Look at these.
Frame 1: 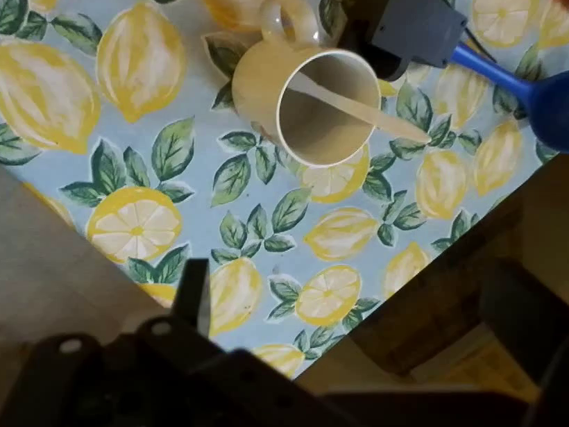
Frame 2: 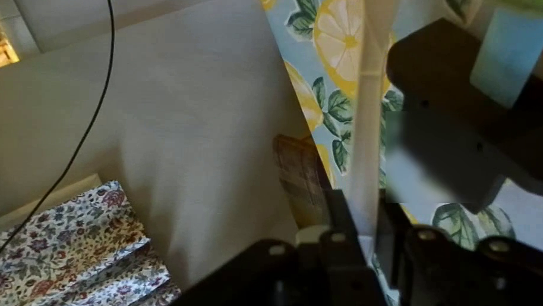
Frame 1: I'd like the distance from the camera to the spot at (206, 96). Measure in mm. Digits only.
414
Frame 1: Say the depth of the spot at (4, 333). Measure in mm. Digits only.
1262
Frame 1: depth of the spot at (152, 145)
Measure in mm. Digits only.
412
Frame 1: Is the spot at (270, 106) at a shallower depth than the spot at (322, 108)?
Yes.
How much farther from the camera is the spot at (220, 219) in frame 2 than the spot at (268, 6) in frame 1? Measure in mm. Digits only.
1026
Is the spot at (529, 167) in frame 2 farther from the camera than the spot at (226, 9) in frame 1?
No.
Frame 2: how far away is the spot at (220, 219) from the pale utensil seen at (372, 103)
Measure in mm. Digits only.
1279
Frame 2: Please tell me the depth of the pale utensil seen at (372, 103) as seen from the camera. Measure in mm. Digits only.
154
